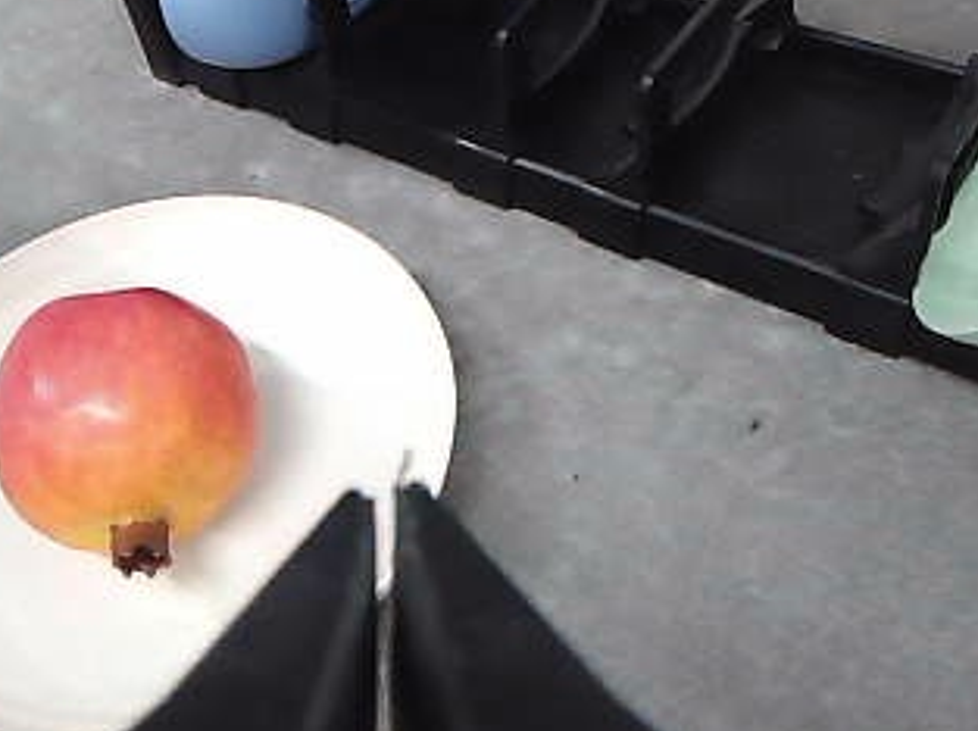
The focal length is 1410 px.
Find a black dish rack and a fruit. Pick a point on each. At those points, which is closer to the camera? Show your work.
Black dish rack: at (723, 139), depth ≈ 49.9 cm
Fruit: at (120, 388), depth ≈ 39.0 cm
Depths: 39.0 < 49.9
Answer: fruit
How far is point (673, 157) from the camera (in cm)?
49.1
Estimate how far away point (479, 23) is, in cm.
56.3
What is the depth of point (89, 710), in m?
0.391
